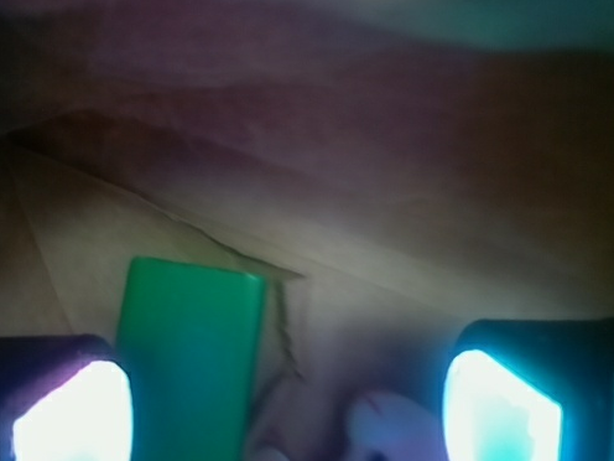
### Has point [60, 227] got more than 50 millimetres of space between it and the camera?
yes

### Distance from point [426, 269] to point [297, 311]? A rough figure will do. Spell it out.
thirty-six millimetres

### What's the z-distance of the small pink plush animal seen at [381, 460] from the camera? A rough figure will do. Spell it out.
one hundred five millimetres

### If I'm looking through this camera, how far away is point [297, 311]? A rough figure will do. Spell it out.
one hundred eight millimetres

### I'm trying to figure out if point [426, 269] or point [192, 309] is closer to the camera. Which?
point [192, 309]

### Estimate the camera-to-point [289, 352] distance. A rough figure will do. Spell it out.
one hundred seven millimetres

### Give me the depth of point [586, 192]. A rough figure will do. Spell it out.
one hundred ten millimetres

